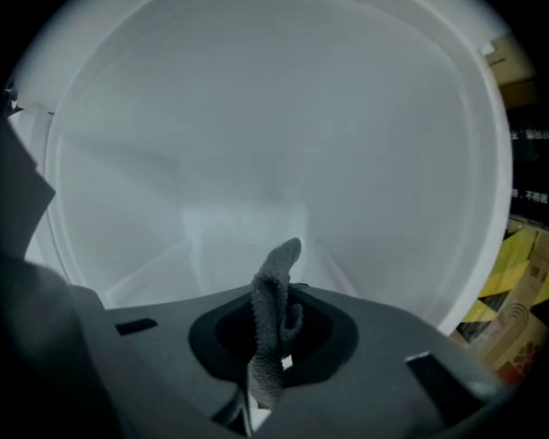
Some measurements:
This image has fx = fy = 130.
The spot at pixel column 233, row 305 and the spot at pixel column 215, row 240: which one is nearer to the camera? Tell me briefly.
Looks like the spot at pixel column 233, row 305.
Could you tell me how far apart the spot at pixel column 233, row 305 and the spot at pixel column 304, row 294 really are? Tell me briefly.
Best guess: 4.3 centimeters.
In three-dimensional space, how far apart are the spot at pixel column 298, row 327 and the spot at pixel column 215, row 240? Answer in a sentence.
That's roughly 17.1 centimeters.
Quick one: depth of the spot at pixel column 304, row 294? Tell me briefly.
Around 7.7 centimeters.
